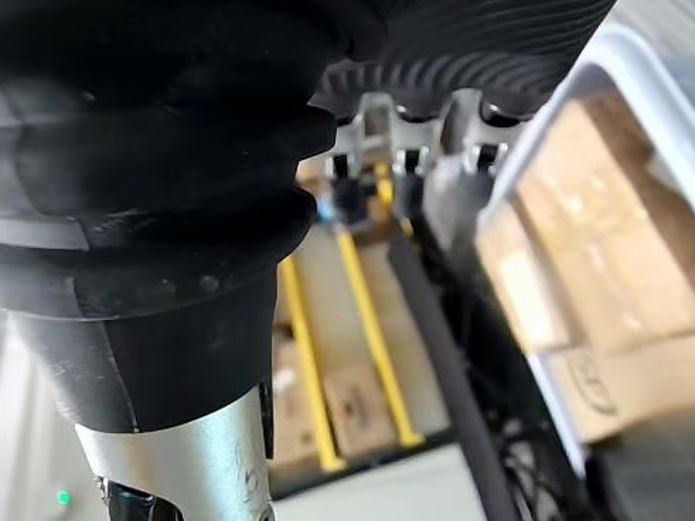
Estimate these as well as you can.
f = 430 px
Question: Looking at this photo, what's the depth of the spot at (92,36)? I need it in centimeters.
Answer: 4.3 centimeters.

Question: Looking at this photo, what's the depth of the spot at (213,336)? I need it in centimeters.
Answer: 6.4 centimeters.

Question: From where this photo was taken, how far away is the spot at (646,184)? I need it in centimeters.
Answer: 33.0 centimeters.

Question: Along the viewing direction, how far away is the spot at (674,407)? I need it in centimeters.
Answer: 32.2 centimeters.

Question: How far back from the lens is the spot at (196,497)? I need it in centimeters.
Answer: 7.4 centimeters.

Question: Need depth of the spot at (552,354) from the camera. I need it in centimeters.
Answer: 49.7 centimeters.

